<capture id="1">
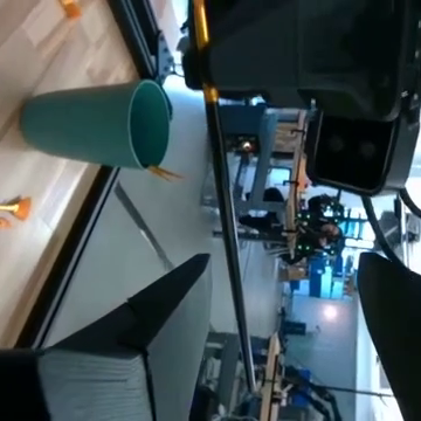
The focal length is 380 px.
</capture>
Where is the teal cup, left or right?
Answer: left
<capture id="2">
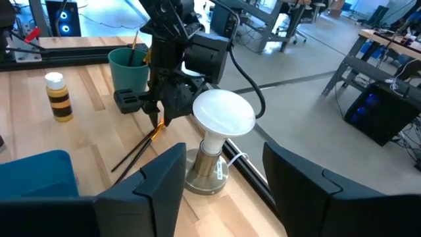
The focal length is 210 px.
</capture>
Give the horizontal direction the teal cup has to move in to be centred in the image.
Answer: right
